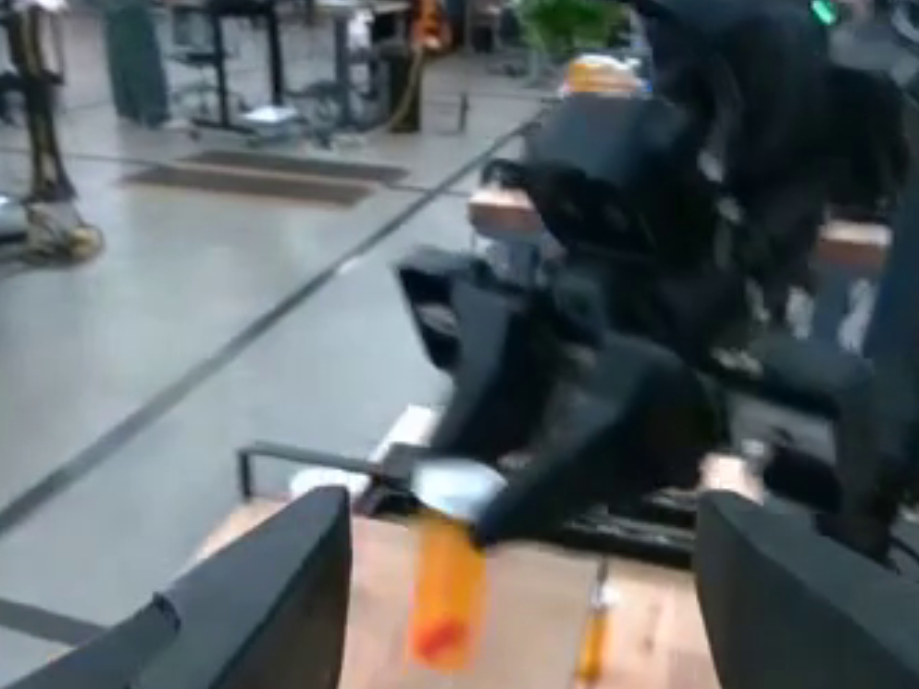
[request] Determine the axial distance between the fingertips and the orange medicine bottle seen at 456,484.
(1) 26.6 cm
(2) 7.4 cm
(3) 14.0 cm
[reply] (3) 14.0 cm
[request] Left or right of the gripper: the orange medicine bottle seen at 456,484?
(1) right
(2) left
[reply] (2) left
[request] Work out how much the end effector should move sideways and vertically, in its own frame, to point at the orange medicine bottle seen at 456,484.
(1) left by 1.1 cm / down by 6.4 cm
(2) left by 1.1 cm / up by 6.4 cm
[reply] (1) left by 1.1 cm / down by 6.4 cm
